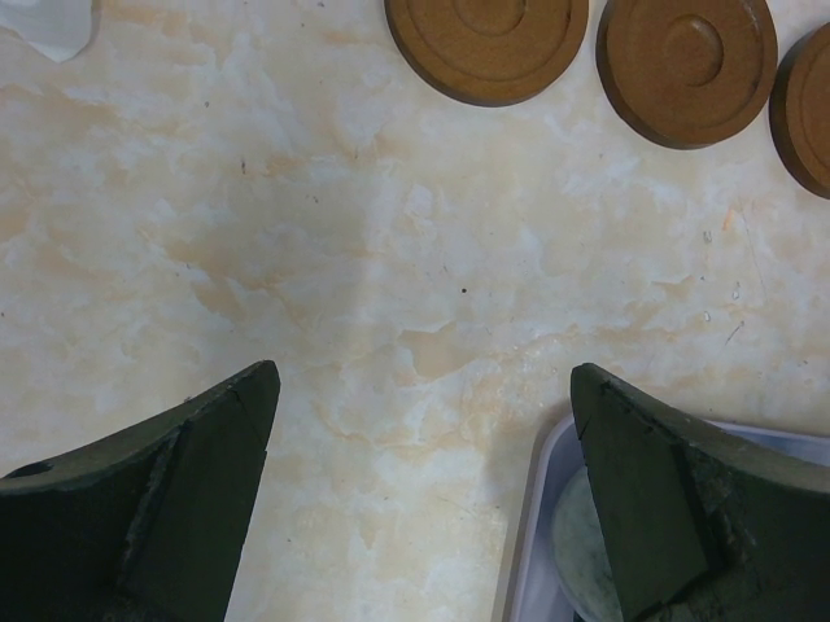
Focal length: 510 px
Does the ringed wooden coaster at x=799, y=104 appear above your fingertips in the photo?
yes
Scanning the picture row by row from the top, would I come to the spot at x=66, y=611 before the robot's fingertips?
no
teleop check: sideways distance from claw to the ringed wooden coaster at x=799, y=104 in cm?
right: 22.1 cm
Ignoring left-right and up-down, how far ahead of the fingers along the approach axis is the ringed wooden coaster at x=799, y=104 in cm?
roughly 20.7 cm
